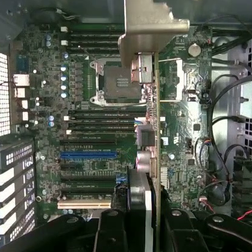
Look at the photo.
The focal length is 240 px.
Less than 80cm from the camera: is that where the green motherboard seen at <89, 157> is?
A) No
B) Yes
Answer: B
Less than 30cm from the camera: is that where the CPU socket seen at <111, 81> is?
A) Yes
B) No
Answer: B
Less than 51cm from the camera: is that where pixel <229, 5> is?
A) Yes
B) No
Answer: A
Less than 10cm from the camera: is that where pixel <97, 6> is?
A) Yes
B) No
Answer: B
